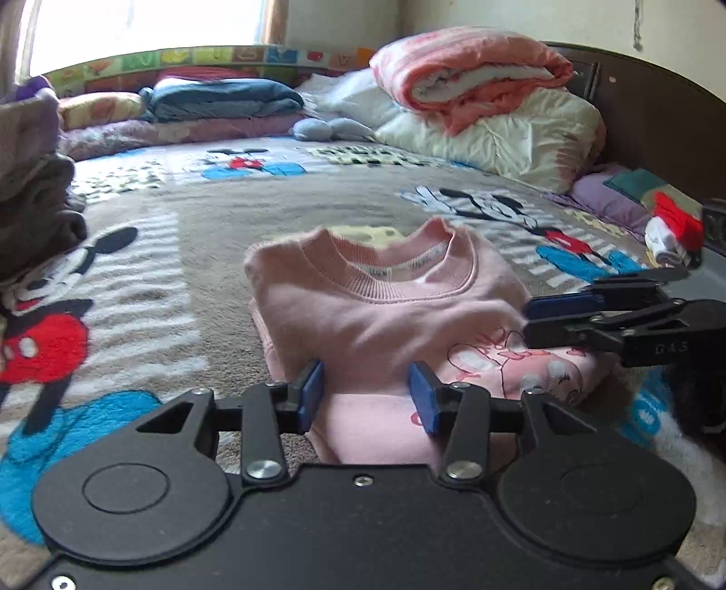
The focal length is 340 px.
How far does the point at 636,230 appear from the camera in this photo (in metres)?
0.57

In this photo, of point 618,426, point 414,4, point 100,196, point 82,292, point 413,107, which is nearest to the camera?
point 618,426

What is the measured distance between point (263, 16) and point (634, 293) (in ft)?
6.21

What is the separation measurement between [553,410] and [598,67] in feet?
4.44

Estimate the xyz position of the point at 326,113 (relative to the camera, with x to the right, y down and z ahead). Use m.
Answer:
(-0.146, -0.675, 1.152)

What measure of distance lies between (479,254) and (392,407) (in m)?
0.15

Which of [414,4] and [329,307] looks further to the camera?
[414,4]

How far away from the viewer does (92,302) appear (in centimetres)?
19.1

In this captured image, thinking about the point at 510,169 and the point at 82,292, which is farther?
the point at 510,169

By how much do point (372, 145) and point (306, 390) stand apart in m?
1.00

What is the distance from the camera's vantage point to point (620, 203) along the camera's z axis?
23.89 inches

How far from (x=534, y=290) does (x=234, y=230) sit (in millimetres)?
297

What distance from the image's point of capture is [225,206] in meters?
0.38

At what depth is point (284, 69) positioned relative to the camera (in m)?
1.38

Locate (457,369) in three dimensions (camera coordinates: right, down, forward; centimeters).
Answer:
(4.5, 3.8, 16.0)

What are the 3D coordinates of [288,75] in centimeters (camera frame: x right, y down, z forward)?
(-38.1, -107.5, 140.3)

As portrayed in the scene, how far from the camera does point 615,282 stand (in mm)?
200

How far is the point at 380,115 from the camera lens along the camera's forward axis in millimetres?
1119

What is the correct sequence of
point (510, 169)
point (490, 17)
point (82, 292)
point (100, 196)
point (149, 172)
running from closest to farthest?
point (82, 292)
point (100, 196)
point (149, 172)
point (510, 169)
point (490, 17)

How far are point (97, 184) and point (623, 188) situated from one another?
3.836 ft

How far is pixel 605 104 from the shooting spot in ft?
2.64

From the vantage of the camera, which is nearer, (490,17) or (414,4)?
(490,17)

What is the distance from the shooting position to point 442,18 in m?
1.35
